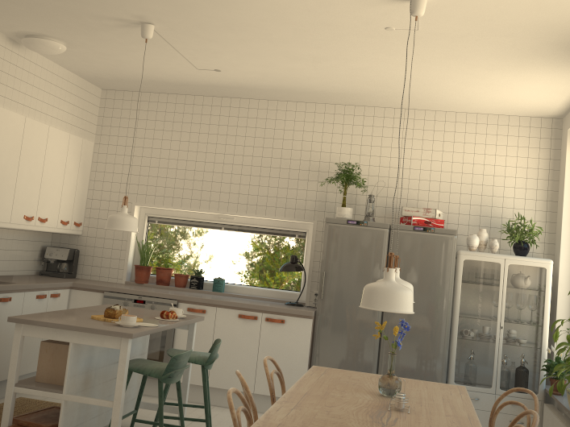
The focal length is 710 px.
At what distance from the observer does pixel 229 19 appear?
466cm

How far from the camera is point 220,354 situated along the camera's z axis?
6406 mm

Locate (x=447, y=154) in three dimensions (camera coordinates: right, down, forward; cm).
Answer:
(153, -56, 672)

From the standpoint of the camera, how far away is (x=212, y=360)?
4903 millimetres

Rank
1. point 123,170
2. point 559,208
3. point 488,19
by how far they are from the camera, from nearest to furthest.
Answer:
point 488,19
point 559,208
point 123,170

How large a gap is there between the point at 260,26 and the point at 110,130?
310cm

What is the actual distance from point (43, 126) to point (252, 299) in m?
2.52

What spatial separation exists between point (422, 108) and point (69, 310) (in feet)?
12.1

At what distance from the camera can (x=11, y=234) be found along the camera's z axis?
21.8 feet

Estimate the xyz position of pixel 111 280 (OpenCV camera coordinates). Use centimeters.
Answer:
(-174, 67, 723)

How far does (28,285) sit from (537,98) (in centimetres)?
448

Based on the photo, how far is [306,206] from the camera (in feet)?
22.7

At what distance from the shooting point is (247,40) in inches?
201

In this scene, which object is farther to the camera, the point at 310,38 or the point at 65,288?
the point at 65,288

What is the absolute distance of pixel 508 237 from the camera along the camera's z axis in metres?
6.29

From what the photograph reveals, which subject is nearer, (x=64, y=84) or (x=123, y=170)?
(x=64, y=84)

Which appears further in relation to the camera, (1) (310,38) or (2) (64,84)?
(2) (64,84)

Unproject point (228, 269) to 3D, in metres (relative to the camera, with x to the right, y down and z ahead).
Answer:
(-0.57, 0.56, 7.21)

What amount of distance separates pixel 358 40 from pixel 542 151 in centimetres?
263

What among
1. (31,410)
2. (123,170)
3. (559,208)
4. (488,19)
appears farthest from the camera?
(123,170)

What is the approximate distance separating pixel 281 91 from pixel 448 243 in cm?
206

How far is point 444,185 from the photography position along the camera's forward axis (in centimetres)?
671

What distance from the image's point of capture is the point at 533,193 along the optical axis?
6.56m
